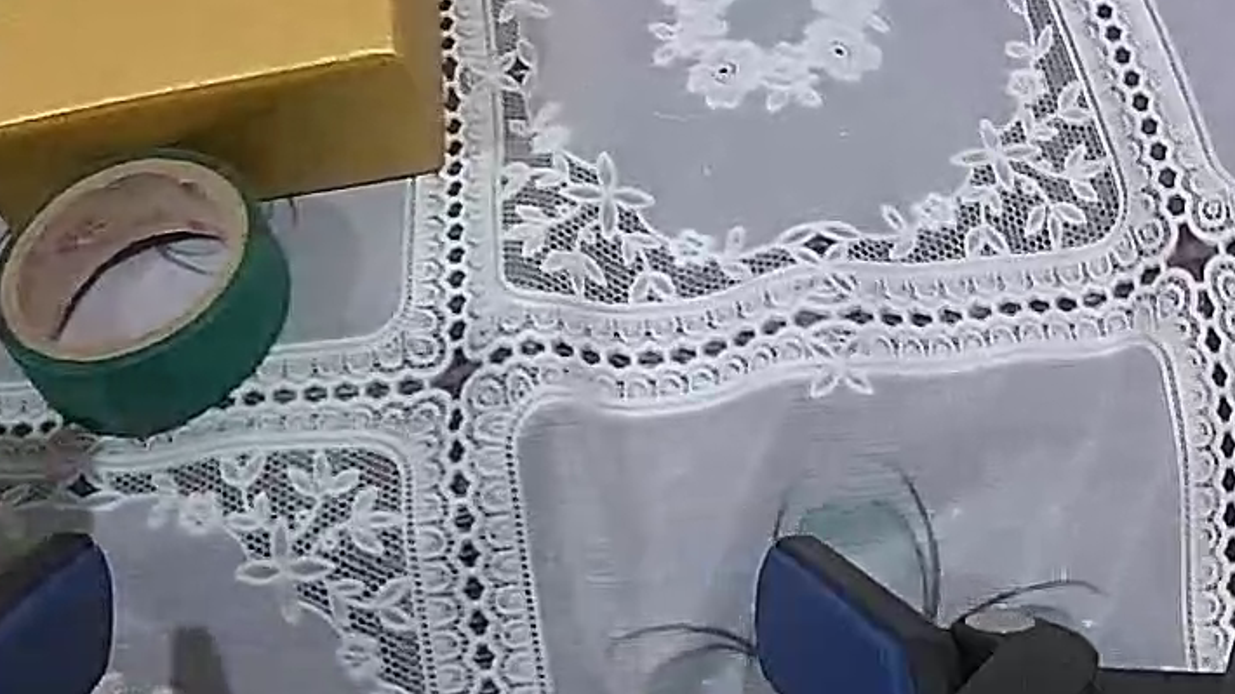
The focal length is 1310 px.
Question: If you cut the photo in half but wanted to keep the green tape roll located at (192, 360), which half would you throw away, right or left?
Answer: Right.

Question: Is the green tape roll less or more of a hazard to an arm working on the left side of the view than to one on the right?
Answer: More.

